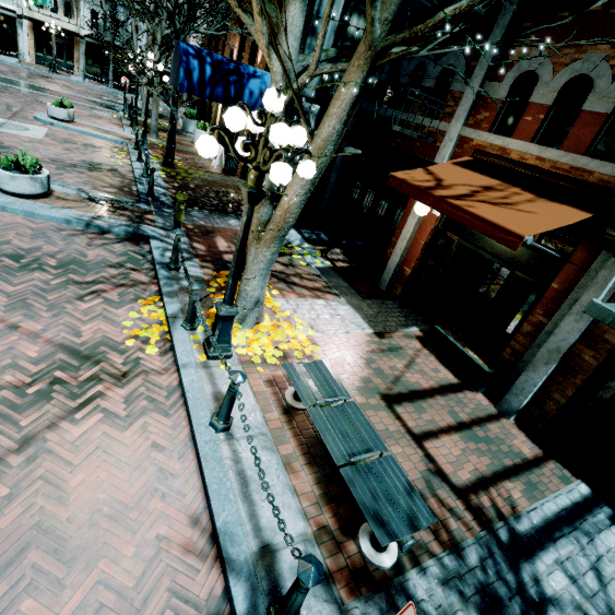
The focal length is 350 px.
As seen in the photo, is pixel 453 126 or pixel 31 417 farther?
pixel 453 126

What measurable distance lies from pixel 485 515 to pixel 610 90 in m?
6.59

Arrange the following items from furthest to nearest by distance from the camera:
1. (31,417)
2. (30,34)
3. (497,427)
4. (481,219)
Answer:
1. (30,34)
2. (497,427)
3. (481,219)
4. (31,417)

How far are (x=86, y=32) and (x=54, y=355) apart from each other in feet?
128

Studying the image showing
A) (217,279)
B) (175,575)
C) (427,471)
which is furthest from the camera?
(217,279)

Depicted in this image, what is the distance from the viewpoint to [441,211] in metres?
5.82

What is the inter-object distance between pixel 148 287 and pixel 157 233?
7.69 ft

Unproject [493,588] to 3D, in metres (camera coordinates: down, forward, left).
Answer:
(2.88, 3.76, -1.91)

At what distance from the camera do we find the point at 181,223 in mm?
8849

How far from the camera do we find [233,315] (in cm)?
502

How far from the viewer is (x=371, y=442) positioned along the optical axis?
4.13 metres

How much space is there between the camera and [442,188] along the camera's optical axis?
6.15m

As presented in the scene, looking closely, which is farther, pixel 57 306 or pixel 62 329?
pixel 57 306

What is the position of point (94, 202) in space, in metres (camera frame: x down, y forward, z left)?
(-2.73, 8.85, 5.52)

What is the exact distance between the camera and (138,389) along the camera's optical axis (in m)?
4.62

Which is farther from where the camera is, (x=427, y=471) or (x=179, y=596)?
(x=427, y=471)

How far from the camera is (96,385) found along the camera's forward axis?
4.48 meters

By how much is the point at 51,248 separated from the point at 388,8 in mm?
6970

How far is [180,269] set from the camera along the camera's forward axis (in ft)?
23.8

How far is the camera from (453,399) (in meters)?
6.36

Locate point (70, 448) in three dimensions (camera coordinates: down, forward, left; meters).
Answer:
(1.49, 3.74, 2.52)

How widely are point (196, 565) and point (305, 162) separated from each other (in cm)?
435

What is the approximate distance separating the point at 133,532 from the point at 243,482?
1086 mm
